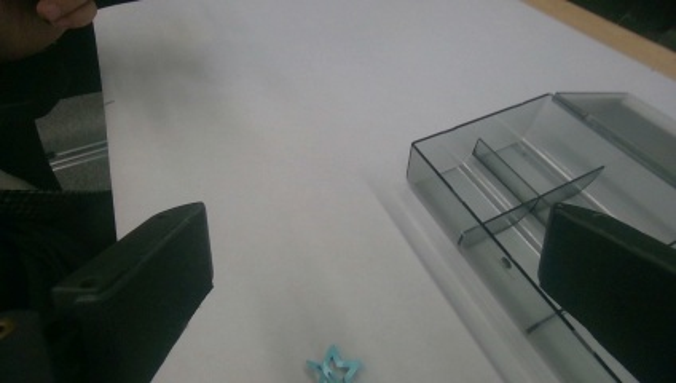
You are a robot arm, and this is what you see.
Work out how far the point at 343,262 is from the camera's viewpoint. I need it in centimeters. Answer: Looking through the camera, the point at 343,262 is about 21.8 cm away.
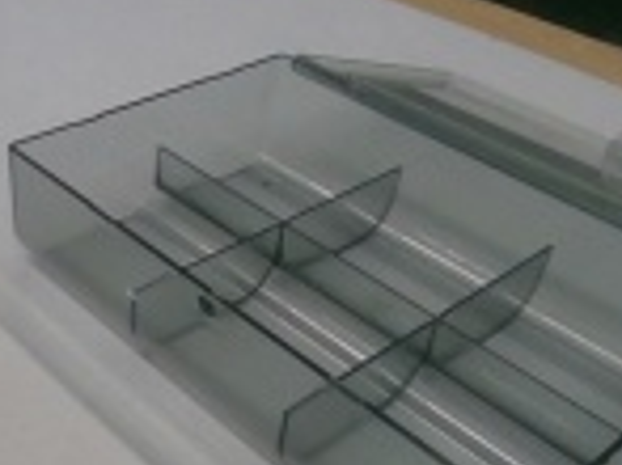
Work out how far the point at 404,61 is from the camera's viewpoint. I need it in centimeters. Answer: Looking through the camera, the point at 404,61 is about 48.0 cm away.
